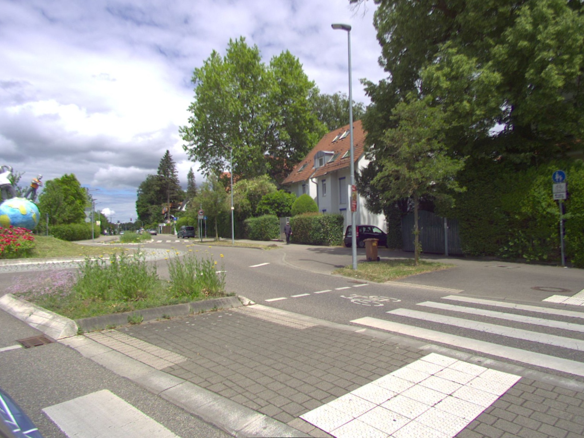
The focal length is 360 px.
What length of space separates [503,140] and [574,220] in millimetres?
4069

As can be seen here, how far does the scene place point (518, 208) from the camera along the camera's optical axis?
1360 cm

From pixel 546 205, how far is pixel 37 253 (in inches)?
829

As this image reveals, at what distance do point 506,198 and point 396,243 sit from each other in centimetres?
635

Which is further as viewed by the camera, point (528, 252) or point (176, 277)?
point (528, 252)

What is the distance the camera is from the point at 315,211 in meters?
29.3

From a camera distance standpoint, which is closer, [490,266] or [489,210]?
[490,266]

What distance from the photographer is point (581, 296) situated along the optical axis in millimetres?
7270

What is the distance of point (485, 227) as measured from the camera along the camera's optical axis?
14775mm

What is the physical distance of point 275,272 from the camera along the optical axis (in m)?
11.7

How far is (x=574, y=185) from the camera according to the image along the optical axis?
12.1m

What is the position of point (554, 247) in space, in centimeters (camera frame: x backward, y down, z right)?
(-1282, 98, 919)

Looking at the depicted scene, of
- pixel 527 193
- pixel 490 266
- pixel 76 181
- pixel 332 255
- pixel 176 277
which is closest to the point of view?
pixel 176 277

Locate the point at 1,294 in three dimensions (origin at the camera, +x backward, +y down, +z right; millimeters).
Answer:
(-8127, 1634, -6516)

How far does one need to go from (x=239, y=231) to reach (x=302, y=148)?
13.4m

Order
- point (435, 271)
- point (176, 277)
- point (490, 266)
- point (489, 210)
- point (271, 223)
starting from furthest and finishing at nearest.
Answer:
1. point (271, 223)
2. point (489, 210)
3. point (490, 266)
4. point (435, 271)
5. point (176, 277)

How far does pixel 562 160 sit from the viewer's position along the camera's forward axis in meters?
15.1

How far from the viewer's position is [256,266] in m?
13.8

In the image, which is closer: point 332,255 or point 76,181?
point 332,255

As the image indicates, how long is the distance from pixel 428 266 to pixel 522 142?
21.1ft

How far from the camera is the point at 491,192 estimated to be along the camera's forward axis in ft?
47.3

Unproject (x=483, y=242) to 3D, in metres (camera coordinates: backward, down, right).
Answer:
(-14.94, 0.96, 7.84)

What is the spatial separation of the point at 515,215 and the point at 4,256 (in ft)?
67.8
